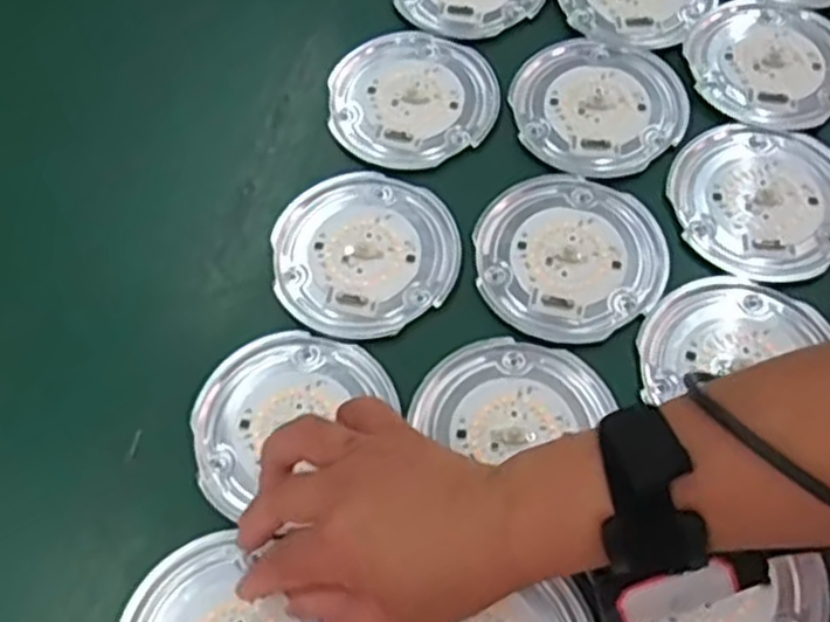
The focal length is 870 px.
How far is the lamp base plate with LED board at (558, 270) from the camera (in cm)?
48.6
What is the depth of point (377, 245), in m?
0.491
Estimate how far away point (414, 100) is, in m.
0.528
